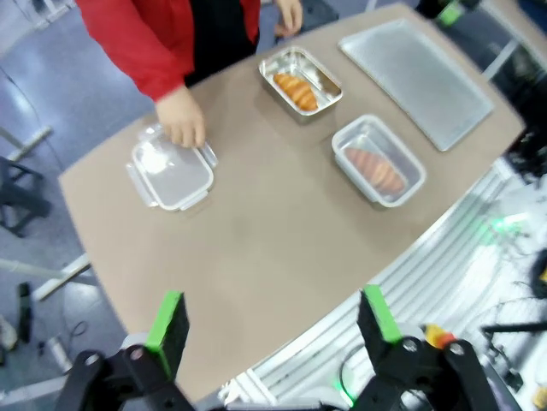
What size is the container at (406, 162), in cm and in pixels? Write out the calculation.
Real size ≈ 19.7 cm
Edges: (345, 125), (409, 198)
Size in the image = sqrt((409 - 345)^2 + (198 - 125)^2) = 97 px
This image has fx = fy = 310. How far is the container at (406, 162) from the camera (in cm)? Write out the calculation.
Distance from the camera = focal length * real size / size in the image = 310 * 19.7 / 97 = 63.0 cm
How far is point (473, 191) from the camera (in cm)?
79.9
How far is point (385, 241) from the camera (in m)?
0.606
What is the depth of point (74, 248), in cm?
145.8
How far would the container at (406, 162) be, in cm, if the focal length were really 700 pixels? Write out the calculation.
Distance from the camera = focal length * real size / size in the image = 700 * 19.7 / 97 = 142.2 cm
